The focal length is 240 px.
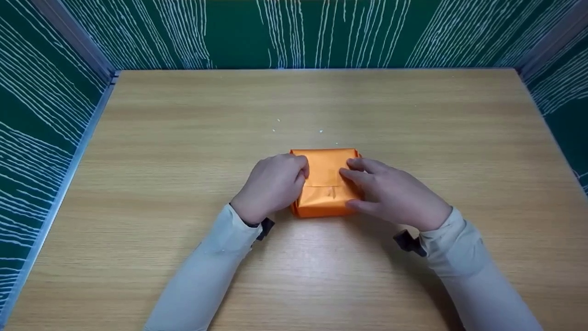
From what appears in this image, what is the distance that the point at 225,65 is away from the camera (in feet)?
4.683

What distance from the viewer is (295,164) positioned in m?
0.385

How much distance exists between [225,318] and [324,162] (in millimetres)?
327

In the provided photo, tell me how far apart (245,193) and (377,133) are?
1.231 feet

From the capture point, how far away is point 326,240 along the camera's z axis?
1.547 feet

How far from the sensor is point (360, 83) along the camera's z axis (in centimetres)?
64.9

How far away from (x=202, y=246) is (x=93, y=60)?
2.212 ft

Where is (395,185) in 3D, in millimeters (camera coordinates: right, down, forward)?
(171, 27, 365)

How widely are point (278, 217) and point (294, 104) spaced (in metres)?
0.295

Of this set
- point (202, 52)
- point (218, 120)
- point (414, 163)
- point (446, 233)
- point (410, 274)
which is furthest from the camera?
point (202, 52)

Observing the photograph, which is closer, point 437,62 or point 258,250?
point 258,250

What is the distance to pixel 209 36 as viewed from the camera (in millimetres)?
1302

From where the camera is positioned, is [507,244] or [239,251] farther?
[507,244]

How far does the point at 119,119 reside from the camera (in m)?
0.619

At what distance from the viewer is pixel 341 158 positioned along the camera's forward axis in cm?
47.6

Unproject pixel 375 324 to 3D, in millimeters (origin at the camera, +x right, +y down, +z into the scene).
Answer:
(156, 262, 406)

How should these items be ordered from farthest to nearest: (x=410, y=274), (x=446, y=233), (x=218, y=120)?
(x=218, y=120), (x=410, y=274), (x=446, y=233)

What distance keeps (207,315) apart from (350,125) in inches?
18.98

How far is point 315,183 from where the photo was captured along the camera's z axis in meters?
0.452

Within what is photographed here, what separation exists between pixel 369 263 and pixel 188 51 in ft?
2.276

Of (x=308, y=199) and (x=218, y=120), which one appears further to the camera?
(x=218, y=120)

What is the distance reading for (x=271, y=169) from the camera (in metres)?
0.375

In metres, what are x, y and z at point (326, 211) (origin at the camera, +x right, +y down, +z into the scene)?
(0.079, 0.079, 0.438)
